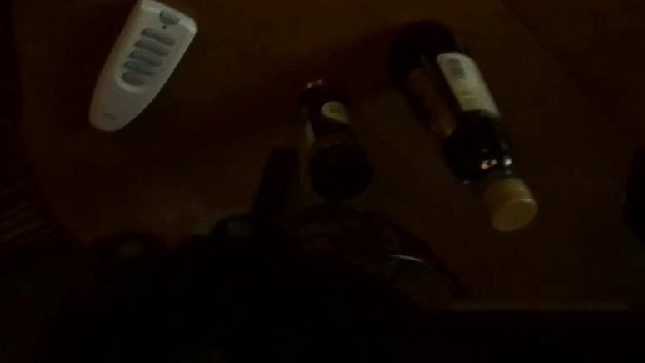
Is it true that the remote is anywhere but the right half of the image?
a. no b. yes
=> b
When shrinking the frame from the left edge only, which survives the crop longest, the smaller dark bottle near 337,164 or the remote?
a. the smaller dark bottle b. the remote
=> a
Treating the image as a 2D array with row 0 at the bottom, is the smaller dark bottle near 337,164 in a lower-numbered row than the remote?
a. yes b. no
=> a
Treated as a south-up map, would the remote lie to the south of the smaller dark bottle near 337,164?
a. yes b. no
=> a
